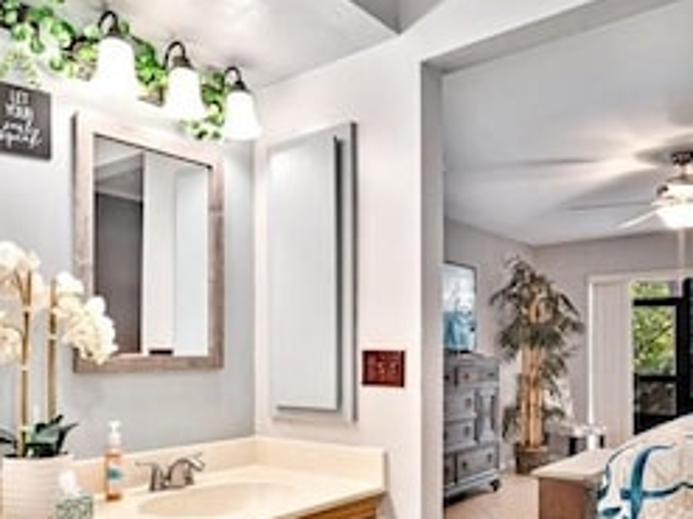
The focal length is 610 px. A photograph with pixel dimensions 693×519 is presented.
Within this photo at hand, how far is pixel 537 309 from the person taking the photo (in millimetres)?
6043

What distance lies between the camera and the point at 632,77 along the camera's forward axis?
2938 mm

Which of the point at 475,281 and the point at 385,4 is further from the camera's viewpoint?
the point at 475,281

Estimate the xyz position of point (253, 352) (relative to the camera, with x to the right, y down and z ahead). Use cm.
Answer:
(-37, 39, 234)

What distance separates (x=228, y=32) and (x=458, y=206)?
3.56 metres

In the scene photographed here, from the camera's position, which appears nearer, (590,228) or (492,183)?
(492,183)

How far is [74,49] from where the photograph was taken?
1.87 m

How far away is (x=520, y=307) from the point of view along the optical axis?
609 cm

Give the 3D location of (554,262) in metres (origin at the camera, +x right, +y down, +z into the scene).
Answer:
(2.35, 0.13, 7.00)

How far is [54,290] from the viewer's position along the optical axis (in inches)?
65.4

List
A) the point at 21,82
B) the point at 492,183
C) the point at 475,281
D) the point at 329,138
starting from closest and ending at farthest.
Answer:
the point at 21,82 → the point at 329,138 → the point at 492,183 → the point at 475,281

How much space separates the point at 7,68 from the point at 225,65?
2.47 feet

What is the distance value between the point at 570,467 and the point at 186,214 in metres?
3.11

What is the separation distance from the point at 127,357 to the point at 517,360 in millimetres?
5293

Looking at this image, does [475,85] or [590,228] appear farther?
[590,228]

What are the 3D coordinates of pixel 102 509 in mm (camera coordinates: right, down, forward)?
(-700, 729, 1633)

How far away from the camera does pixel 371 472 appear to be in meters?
1.95

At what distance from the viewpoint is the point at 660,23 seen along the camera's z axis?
249 cm

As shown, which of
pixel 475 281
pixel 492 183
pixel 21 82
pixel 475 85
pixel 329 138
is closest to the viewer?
pixel 21 82

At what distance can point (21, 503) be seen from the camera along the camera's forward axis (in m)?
1.46

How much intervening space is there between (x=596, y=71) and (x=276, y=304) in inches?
71.5

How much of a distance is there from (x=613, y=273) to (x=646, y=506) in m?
3.96

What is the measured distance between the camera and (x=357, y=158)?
2173mm
